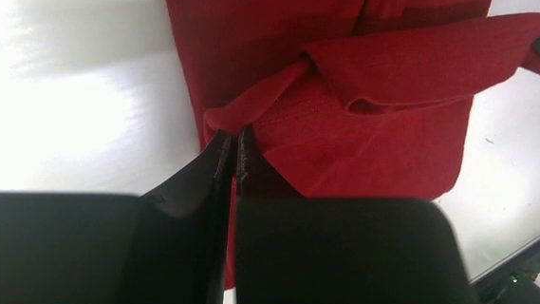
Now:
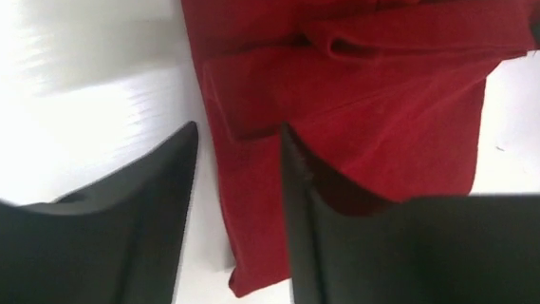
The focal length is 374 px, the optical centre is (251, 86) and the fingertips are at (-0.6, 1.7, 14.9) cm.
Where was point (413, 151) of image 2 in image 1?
[401, 151]
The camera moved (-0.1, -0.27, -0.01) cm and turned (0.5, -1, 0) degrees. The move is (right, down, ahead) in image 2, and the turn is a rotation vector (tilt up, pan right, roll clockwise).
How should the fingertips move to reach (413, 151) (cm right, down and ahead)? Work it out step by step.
Same point in image 1: (401, 151)
Lens distortion: small
Without the rotation = (401, 151) rotated by (-0.5, 1, 0) degrees = (409, 155)
Shift in x = 409 - 413 = -4 px, too small to triangulate
Estimated depth ~ 25.1 cm
Right of the camera = (x - centre x) * depth / focal length = (413 - 251) * 25.1 / 374 = 10.9 cm
Down from the camera = (y - centre y) * depth / focal length = (151 - 86) * 25.1 / 374 = 4.4 cm
Offset = (right, down, depth) - fingertips = (10.9, 4.4, 25.1) - (-0.6, 1.7, 14.9) = (11.5, 2.7, 10.2) cm
Is that point where the fingertips would close? no
